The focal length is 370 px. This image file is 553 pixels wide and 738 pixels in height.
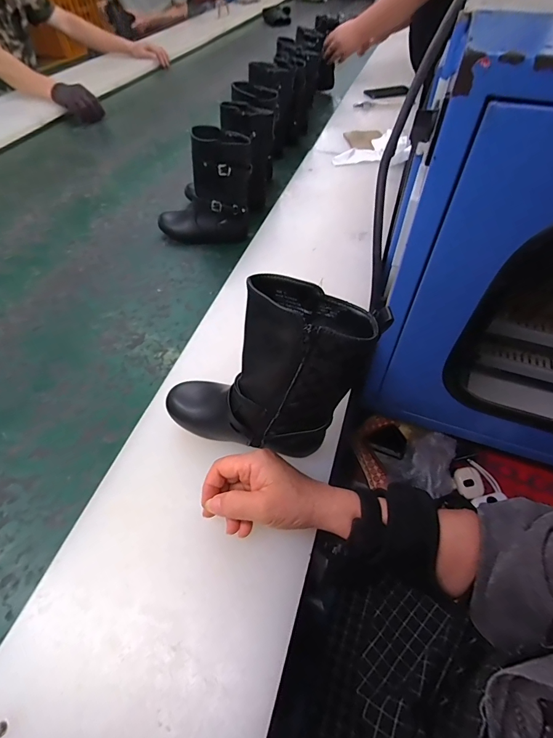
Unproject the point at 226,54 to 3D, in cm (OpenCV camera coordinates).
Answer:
(-24.7, -156.9, 182.9)

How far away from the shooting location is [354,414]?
2.427 ft

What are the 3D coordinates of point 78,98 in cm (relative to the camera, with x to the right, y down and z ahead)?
(-61.5, -84.1, 113.9)

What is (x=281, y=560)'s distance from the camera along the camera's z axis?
36.1 centimetres

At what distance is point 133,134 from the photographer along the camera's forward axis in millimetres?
1142

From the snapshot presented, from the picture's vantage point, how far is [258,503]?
0.328 metres

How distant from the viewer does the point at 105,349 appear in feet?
1.930

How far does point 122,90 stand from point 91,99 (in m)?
0.284

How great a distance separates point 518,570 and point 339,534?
5.80 inches

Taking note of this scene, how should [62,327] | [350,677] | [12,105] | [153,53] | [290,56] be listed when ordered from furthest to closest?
[153,53], [12,105], [290,56], [62,327], [350,677]

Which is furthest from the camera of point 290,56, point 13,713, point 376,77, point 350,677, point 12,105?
point 376,77

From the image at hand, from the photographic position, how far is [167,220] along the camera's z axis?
0.761 meters

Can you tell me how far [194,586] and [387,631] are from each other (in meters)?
0.256

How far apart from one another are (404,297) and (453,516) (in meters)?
0.266

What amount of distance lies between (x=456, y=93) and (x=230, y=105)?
570 millimetres

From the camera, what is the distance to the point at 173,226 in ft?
2.482

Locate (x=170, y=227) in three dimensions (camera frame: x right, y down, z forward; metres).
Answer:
(-0.220, -0.293, 0.760)

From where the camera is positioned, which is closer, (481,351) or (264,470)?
(264,470)

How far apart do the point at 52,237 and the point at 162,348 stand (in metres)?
0.419

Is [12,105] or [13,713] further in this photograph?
[12,105]

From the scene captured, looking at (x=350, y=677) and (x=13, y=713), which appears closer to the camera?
(x=13, y=713)

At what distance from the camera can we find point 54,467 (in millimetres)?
469

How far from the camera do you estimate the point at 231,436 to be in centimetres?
40.4
